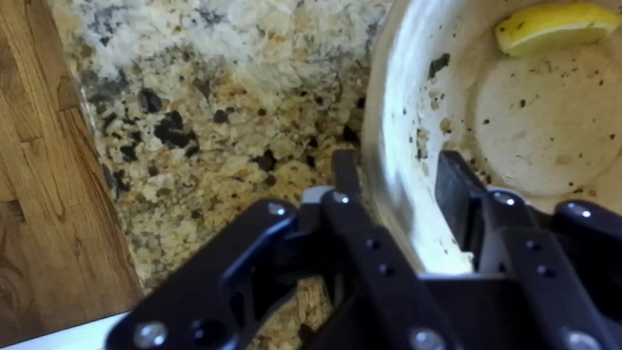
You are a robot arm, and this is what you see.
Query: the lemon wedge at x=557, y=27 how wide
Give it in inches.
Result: Close to 0.9 inches.
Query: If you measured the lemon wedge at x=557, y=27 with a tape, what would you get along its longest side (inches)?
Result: 2.2 inches.
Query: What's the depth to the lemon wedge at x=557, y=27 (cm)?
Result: 20.2 centimetres, roughly.
